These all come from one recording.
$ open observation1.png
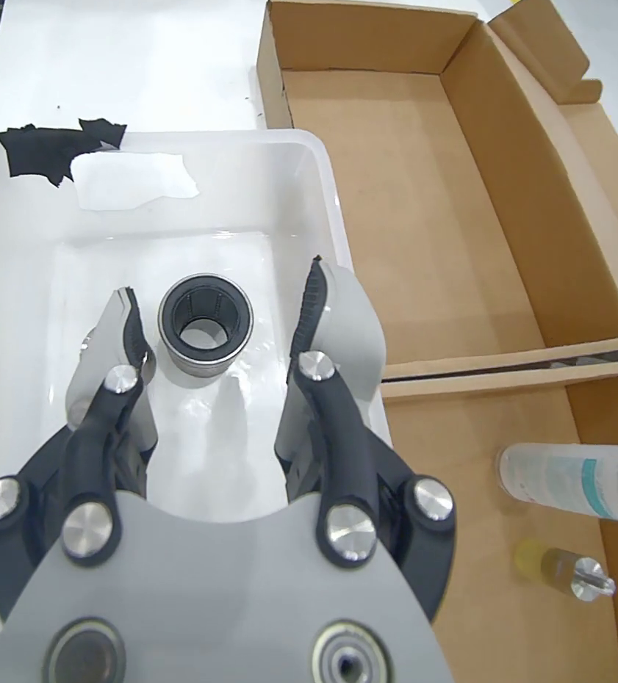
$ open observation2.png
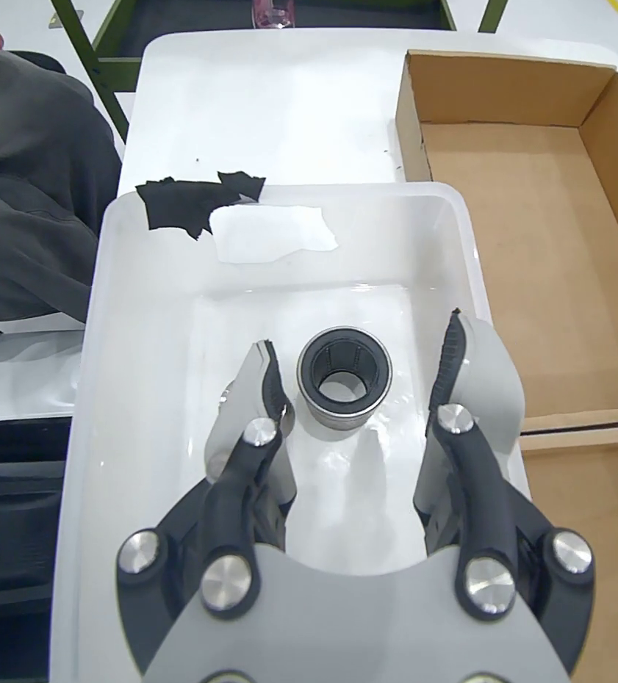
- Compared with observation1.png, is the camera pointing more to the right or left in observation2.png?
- left
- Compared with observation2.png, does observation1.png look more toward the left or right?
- right
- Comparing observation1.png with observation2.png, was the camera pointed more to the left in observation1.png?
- no
